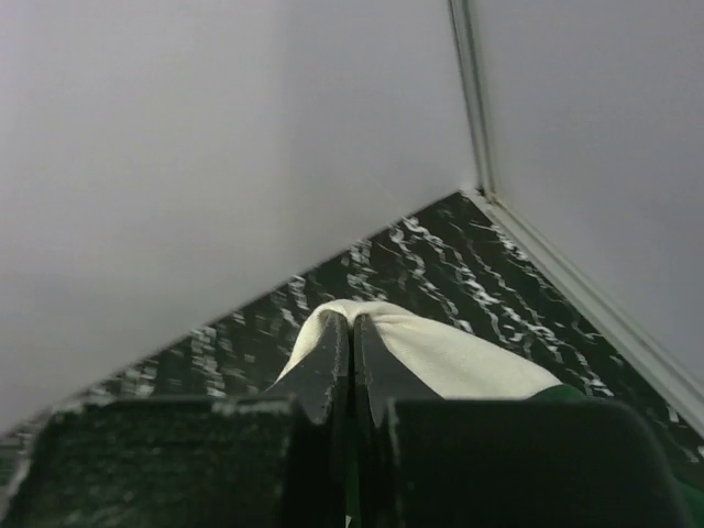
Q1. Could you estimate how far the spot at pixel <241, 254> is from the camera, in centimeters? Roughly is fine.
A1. Its depth is about 79 centimeters.

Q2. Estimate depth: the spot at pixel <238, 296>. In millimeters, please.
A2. 851 millimeters.

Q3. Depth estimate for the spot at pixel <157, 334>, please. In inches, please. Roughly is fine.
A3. It's roughly 33 inches from the lens.

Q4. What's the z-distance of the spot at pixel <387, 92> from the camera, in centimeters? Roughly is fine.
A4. 67 centimeters.

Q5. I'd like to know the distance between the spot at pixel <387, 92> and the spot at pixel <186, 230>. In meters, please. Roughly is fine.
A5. approx 0.39 meters

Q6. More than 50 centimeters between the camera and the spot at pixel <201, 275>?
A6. yep

